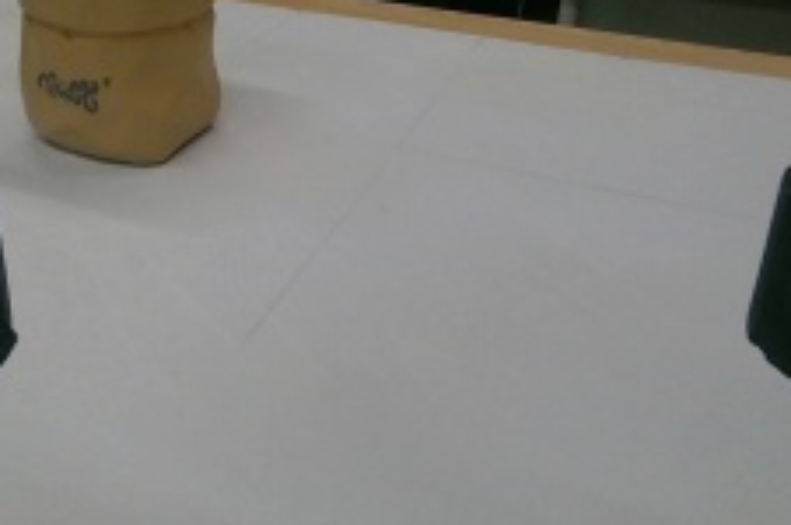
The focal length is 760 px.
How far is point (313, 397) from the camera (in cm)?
20.2
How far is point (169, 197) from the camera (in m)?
0.29
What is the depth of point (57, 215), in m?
0.28
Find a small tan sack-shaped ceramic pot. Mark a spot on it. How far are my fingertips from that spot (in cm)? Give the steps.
Where the fingertips would meet: pixel (373, 215), depth ≈ 11.2 cm
Small tan sack-shaped ceramic pot: pixel (120, 92), depth ≈ 29.6 cm
Forward = object depth - fingertip depth = 29.6 - 11.2 = 18.4 cm
Right of the fingertips ≈ -8.4 cm
Down from the fingertips ≈ -3.7 cm
Straight-line distance = √(forward² + right² + down²) = √(18.4² + (-8.4)² + (-3.7)²) = 20.6 cm
